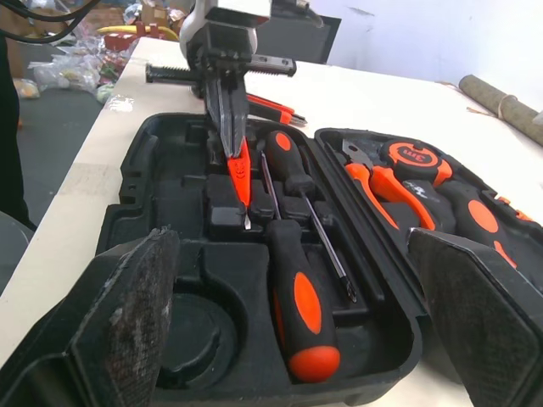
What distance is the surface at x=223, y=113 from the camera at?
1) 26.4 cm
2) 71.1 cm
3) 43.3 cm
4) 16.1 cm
1)
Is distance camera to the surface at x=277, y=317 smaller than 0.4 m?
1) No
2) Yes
2)
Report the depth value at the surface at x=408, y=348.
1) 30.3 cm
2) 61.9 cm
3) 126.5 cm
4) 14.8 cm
4)
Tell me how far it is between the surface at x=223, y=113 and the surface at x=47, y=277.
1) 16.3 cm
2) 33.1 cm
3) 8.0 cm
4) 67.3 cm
1)
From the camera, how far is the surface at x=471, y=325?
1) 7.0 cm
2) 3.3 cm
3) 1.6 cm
1)
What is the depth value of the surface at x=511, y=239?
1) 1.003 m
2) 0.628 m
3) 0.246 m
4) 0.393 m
3)
